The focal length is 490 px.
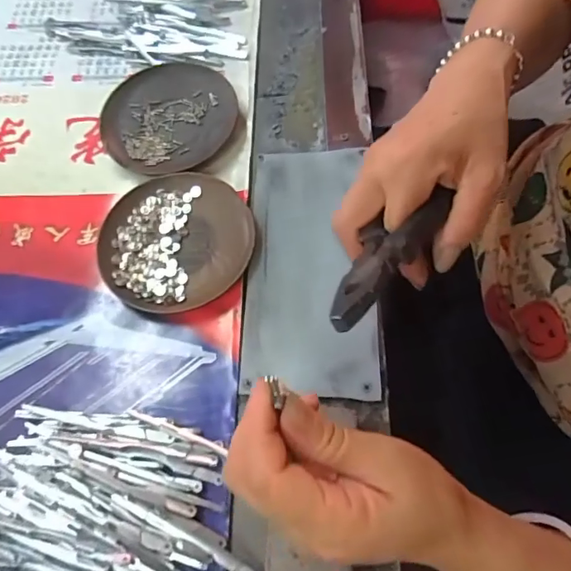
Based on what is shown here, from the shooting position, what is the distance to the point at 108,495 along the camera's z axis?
0.289m

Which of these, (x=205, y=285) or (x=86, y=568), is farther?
(x=205, y=285)

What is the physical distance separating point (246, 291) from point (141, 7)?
31.7cm

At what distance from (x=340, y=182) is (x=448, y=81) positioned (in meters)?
0.111

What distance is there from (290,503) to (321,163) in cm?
27.1

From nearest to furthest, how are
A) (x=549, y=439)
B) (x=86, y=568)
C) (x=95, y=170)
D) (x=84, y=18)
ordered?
(x=86, y=568) → (x=95, y=170) → (x=84, y=18) → (x=549, y=439)

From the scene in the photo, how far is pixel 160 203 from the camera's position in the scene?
1.255 feet

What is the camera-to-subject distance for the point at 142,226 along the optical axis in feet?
1.231

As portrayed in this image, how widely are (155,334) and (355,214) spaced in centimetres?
16.9

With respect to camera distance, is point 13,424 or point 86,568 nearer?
point 86,568

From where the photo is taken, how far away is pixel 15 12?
0.500 m

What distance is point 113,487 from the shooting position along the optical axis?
0.958 ft

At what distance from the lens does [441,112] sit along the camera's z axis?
273 mm

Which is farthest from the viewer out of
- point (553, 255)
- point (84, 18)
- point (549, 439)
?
point (549, 439)

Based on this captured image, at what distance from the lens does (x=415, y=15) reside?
1.201m

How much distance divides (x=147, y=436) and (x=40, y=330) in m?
0.118

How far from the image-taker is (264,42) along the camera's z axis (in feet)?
1.497

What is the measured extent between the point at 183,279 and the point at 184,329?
3.7 cm

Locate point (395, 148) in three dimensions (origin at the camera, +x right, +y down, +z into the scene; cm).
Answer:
(6.1, -7.6, 27.0)

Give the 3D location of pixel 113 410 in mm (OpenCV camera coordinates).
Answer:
(-116, 85, 330)

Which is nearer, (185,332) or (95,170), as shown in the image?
(185,332)

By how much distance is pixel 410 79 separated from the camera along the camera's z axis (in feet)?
3.749

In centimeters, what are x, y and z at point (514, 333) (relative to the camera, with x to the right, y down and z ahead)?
(19.6, 4.2, 41.8)
